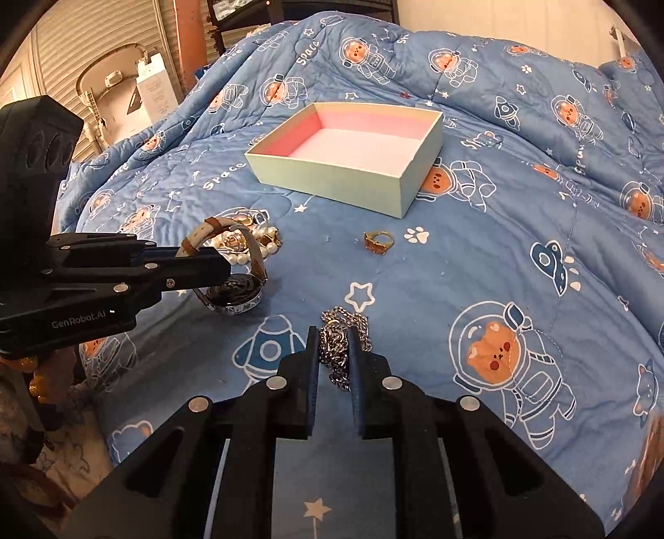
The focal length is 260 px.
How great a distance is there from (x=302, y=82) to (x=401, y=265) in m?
0.477

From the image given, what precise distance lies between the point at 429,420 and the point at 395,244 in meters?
0.160

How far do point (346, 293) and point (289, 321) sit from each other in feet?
0.147

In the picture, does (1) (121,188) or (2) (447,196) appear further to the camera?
(1) (121,188)

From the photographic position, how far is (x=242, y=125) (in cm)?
48.1

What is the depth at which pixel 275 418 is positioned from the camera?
2.64 inches

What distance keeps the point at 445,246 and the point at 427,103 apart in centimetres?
38.4

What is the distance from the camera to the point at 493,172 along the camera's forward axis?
9.15 inches

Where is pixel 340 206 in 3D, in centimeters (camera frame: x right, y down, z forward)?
(0.9, -6.2, 25.1)

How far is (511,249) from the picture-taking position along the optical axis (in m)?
0.180

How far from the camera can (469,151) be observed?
263 millimetres

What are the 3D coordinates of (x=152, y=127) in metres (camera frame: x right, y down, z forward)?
(-0.468, -0.369, 0.471)

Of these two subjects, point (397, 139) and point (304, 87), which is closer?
point (397, 139)

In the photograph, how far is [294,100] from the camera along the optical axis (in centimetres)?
45.1

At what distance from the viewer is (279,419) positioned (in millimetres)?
67

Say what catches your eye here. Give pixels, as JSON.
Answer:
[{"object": "silver chain", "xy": [338, 332]}]

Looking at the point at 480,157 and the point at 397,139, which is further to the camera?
the point at 397,139

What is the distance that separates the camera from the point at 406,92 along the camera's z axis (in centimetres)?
41.2
